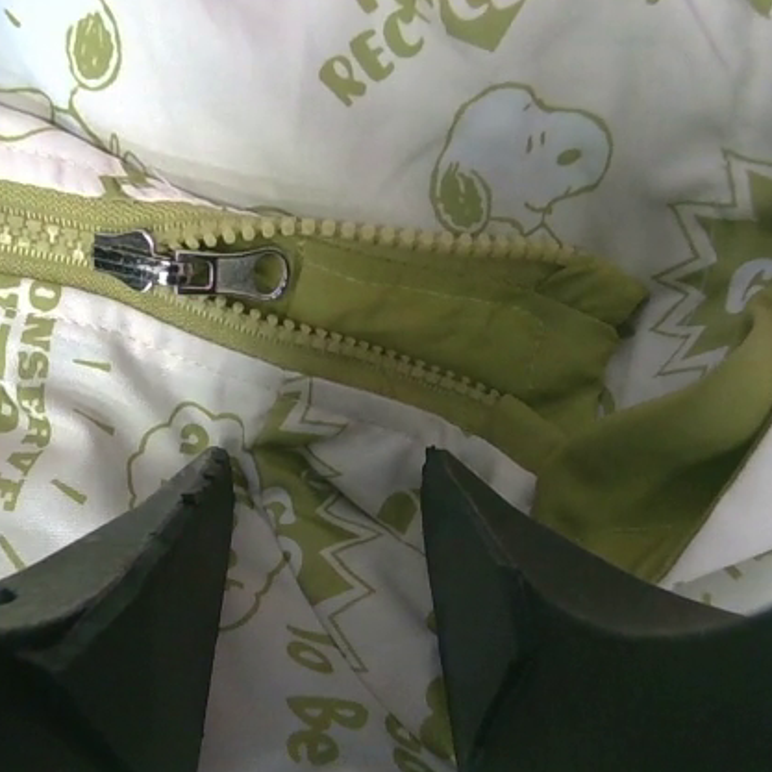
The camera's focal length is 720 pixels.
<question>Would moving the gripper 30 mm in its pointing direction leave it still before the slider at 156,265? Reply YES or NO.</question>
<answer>NO.</answer>
